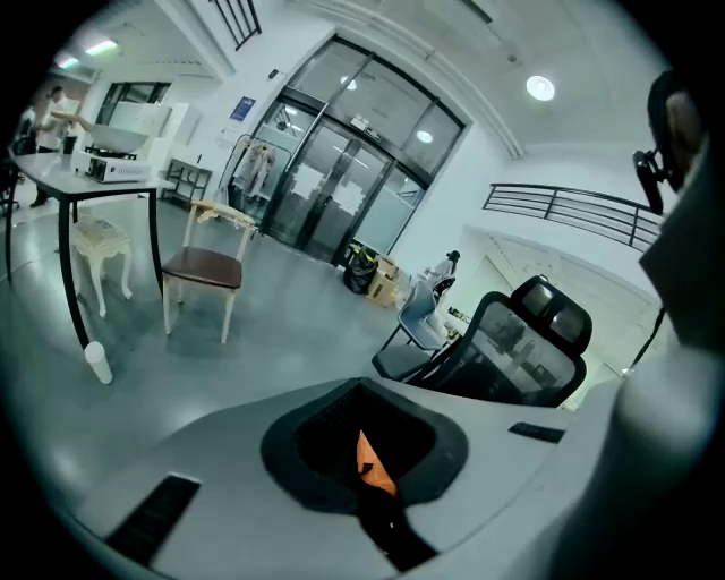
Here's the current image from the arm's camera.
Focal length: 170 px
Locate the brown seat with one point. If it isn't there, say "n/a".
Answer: x=205, y=271
